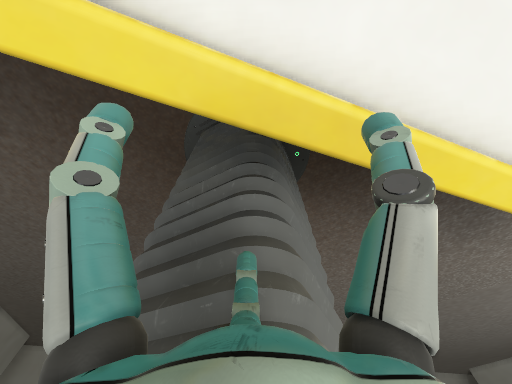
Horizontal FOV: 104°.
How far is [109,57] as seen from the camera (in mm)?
157

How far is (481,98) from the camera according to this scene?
0.689 ft

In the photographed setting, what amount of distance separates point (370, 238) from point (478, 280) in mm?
3171

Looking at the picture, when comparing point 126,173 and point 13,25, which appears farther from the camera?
point 126,173

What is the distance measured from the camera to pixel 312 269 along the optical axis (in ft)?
1.096

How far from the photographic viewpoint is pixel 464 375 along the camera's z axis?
4.827 meters

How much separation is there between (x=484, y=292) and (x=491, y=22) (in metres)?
3.391

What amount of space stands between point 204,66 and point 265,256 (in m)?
0.198

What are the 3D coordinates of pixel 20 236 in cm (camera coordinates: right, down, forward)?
(-180.2, 34.0, 152.0)

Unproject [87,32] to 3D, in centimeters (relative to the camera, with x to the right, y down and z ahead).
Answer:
(-12.5, -11.9, 14.8)

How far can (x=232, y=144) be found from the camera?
52.0 centimetres

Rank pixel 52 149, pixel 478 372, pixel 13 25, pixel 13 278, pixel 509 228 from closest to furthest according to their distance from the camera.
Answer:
pixel 13 25 < pixel 52 149 < pixel 509 228 < pixel 13 278 < pixel 478 372

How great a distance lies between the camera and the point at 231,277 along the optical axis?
8.56 inches

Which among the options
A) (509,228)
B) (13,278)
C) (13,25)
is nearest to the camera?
(13,25)

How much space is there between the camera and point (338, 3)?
163 millimetres

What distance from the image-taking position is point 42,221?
1.427 metres

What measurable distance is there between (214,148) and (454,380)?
305.07 inches

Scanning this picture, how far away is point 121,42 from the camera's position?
15.2 cm

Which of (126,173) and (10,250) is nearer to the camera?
(126,173)

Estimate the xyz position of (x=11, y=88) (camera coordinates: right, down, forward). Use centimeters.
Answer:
(-112.0, -47.4, 91.0)

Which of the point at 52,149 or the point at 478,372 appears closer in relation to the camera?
the point at 52,149

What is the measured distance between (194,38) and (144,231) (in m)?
1.616

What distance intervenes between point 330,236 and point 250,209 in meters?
1.460
